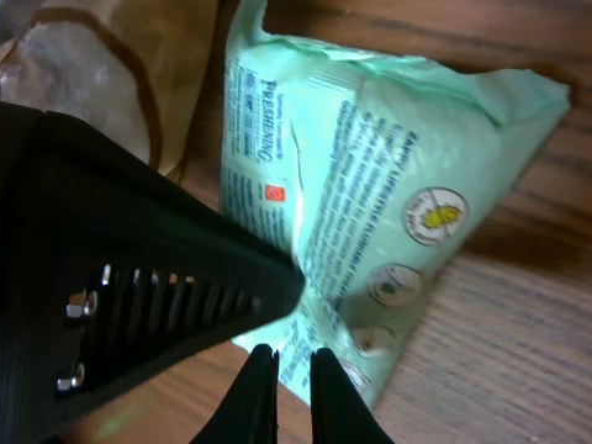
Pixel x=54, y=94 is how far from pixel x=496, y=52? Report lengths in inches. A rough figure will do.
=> ~6 inches.
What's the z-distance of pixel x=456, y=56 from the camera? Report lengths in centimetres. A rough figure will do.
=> ~10 centimetres.
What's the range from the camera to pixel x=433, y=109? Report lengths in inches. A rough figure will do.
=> ~3 inches.
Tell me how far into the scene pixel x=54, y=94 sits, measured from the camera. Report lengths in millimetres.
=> ~158 millimetres.
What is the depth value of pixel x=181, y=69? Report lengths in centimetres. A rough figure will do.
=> ~14 centimetres.
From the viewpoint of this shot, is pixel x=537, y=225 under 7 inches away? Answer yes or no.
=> Yes.
